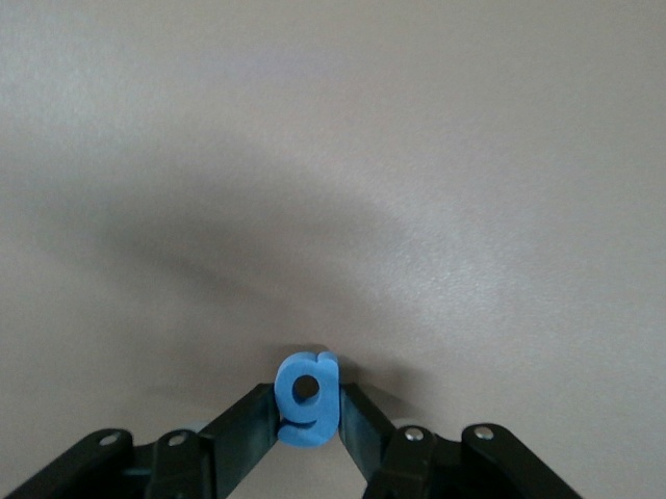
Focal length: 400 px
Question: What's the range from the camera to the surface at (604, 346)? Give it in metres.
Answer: approximately 0.158 metres

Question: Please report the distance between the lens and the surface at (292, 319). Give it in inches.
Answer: approximately 6.1 inches

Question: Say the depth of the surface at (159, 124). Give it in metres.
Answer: approximately 0.153 metres

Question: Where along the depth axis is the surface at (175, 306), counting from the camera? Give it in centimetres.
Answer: approximately 15.4 centimetres

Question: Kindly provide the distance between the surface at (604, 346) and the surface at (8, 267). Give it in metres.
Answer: approximately 0.234 metres

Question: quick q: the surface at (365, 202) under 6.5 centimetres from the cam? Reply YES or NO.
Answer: NO

